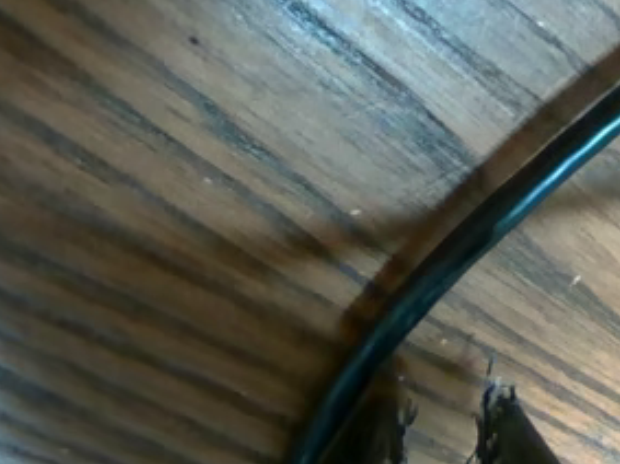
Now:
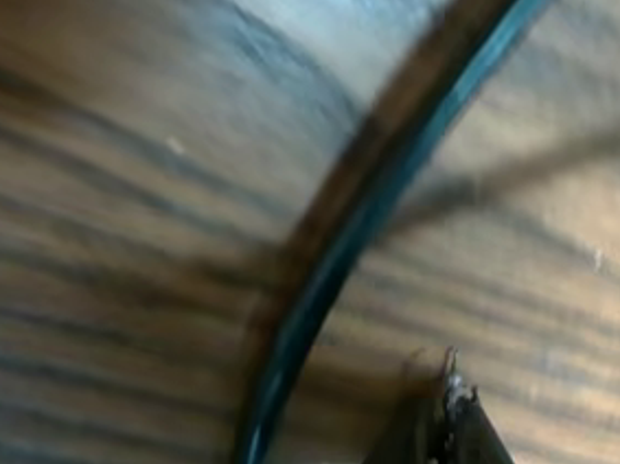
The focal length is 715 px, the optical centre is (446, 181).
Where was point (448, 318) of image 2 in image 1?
[526, 392]
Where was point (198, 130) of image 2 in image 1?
[369, 198]
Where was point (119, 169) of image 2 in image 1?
[301, 222]
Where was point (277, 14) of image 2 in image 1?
[452, 113]
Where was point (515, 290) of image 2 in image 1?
[586, 375]
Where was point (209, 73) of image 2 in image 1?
[389, 153]
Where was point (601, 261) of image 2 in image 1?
out of view
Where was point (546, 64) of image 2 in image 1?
out of view
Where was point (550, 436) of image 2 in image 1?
out of view
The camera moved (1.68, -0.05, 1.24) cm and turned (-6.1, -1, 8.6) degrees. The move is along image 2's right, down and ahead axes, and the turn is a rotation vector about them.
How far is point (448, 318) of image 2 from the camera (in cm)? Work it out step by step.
Same point in image 1: (526, 392)
Lens distortion: small
Without the rotation = (526, 392) rotated by (6.1, 1, -8.6) degrees = (561, 297)
Parallax in x = 561 - 448 = 113 px
Pixels from centre = 561 - 446 = 115 px
Depth = (focal length * move right - pixels from centre * move ahead) / parallax = (715 * 1.68 - 115 * 1.24) / 113 = (1201.2 - 142.6) / 113 = 1058.6 / 113 = 9.4 cm
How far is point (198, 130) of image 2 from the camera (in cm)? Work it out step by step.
Same point in image 1: (369, 198)
Lens distortion: small
Without the rotation = (369, 198) rotated by (6.1, 1, -8.6) degrees = (379, 132)
Parallax in x = 379 - 198 = 181 px
Pixels from centre = 379 - 446 = -67 px
Depth = (focal length * move right - pixels from centre * move ahead) / parallax = (715 * 1.68 - (-67) * 1.24) / 181 = (1201.2 - (-83.08)) / 181 = 1284.28 / 181 = 7.1 cm
